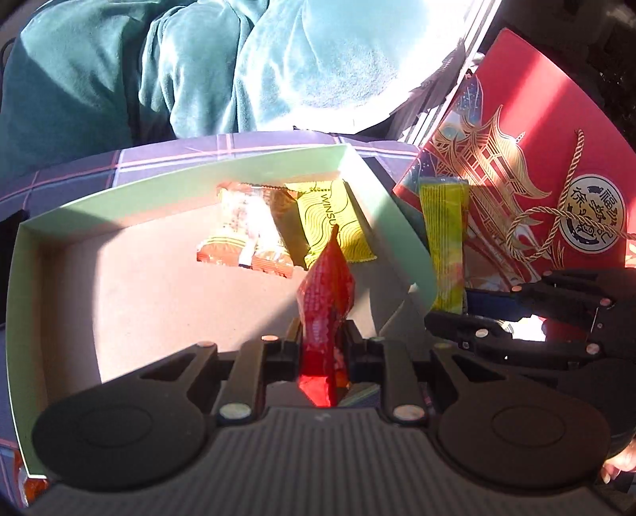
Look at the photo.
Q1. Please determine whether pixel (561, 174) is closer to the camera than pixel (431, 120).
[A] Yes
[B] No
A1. A

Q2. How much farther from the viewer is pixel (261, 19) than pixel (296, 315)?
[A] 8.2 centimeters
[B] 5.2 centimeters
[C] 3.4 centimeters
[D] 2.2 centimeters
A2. A

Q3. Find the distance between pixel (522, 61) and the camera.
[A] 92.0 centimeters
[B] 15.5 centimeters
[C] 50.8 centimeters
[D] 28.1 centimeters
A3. B

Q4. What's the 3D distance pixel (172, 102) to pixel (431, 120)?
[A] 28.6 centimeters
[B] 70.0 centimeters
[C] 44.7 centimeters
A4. C

